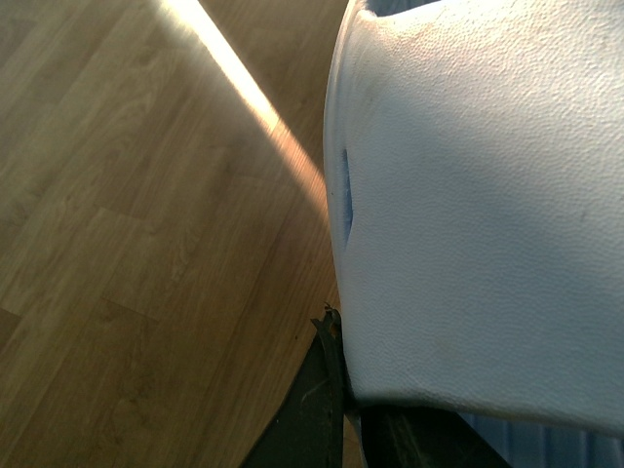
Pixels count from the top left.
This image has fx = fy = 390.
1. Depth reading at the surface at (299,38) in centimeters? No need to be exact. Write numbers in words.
sixty-seven centimetres
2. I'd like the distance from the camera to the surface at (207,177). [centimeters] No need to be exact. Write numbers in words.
sixty centimetres
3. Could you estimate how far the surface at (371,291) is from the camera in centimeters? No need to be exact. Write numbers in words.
seven centimetres
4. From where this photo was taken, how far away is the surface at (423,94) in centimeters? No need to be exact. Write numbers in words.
seven centimetres
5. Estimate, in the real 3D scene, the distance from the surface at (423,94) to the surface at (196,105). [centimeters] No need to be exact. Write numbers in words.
sixty-six centimetres
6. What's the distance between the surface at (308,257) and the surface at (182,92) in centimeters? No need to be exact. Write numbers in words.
forty centimetres
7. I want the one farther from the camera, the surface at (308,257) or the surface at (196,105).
the surface at (196,105)
